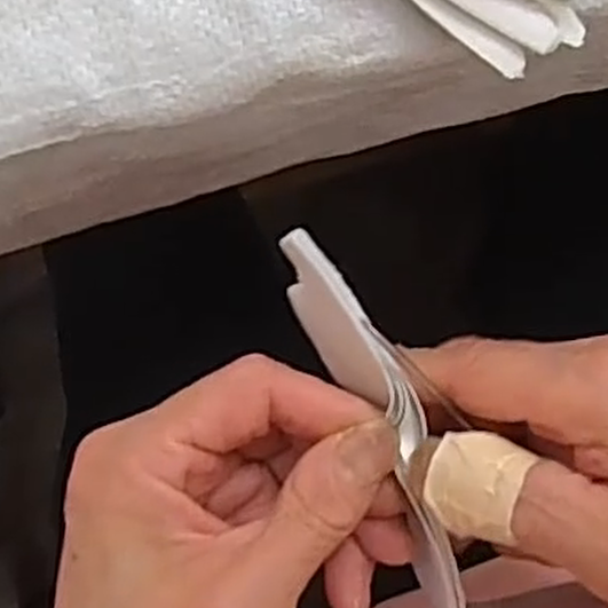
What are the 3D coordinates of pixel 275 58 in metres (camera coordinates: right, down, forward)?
(-0.008, -0.074, 0.262)

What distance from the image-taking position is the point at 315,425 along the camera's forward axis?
22.7 centimetres

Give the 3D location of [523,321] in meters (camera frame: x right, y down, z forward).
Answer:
(0.165, 0.012, 0.654)

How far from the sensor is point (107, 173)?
0.302m

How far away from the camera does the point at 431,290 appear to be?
849 millimetres

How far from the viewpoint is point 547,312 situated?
624 mm

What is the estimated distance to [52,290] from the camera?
3.135 ft

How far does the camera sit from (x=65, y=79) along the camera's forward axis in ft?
0.874

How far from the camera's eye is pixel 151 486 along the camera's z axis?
0.720 ft

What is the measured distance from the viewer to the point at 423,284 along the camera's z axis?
2.795 ft

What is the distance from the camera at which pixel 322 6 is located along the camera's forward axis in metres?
0.260
